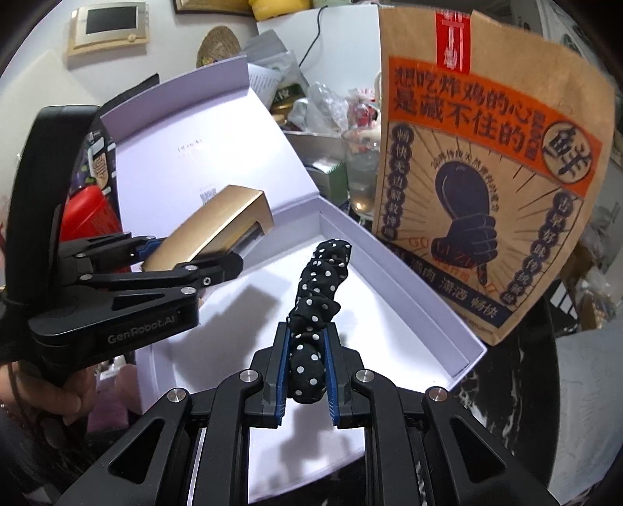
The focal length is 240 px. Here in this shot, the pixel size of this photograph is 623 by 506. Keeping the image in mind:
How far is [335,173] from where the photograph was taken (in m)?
0.278

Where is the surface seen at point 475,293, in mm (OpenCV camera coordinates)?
(131, 21, 153)

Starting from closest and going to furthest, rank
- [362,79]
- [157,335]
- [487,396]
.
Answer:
[157,335], [487,396], [362,79]

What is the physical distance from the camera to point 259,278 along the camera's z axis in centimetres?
25.7

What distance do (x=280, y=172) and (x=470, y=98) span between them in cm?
20.6

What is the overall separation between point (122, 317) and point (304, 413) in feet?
0.473

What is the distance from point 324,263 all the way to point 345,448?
0.435 ft

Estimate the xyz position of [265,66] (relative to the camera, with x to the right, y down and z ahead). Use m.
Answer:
(-0.085, -0.410, 0.363)

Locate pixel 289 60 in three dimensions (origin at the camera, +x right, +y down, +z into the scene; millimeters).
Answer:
(-33, -405, 344)

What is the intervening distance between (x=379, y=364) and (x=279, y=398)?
130 millimetres

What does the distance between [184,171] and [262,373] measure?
0.251m

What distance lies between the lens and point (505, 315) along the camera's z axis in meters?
0.138

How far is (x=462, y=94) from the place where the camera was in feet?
0.281

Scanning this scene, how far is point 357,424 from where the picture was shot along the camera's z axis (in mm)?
64

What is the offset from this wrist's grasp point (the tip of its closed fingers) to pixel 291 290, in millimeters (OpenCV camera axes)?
(-17, -12, 112)

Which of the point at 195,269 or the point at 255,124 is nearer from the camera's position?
the point at 195,269

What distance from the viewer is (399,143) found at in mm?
138

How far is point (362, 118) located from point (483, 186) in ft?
1.444

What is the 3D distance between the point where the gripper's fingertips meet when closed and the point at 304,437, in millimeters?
91

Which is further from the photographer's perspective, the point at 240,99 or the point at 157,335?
the point at 240,99

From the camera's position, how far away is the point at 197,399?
66mm

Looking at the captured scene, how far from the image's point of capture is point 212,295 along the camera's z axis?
250 millimetres

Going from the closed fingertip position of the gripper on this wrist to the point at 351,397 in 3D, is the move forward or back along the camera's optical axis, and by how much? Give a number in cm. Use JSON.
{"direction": "back", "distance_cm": 5.9}

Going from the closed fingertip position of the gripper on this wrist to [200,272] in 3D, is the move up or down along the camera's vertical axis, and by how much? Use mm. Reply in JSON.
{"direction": "up", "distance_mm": 33}

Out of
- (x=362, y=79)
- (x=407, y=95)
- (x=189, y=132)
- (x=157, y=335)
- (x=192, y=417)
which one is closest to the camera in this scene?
(x=192, y=417)

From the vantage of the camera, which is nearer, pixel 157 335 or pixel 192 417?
pixel 192 417

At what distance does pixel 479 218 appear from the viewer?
0.407 ft
